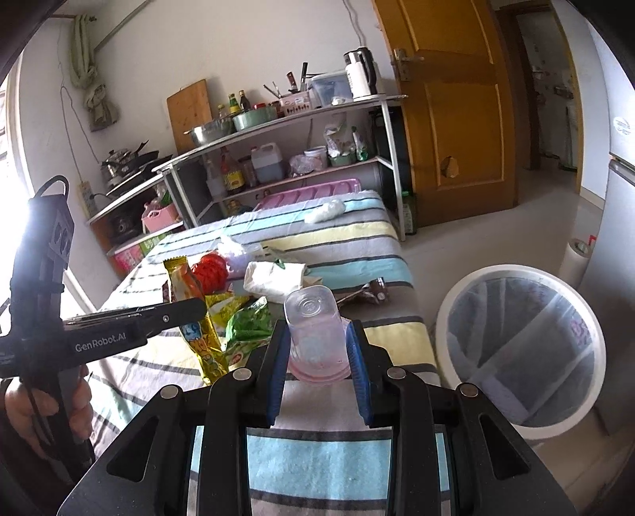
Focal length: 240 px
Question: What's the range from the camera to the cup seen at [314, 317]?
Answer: 0.108 m

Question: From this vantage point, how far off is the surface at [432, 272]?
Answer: 0.983 m

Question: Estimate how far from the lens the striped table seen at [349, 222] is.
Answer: 0.390 m

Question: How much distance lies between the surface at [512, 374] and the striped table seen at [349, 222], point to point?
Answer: 0.387 m

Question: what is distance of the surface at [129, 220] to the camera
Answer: 1.125 m

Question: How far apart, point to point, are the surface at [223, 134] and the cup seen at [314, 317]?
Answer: 1.250 m

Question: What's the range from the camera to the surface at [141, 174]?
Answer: 0.926 m

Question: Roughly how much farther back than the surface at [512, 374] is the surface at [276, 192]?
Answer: 1.090 m

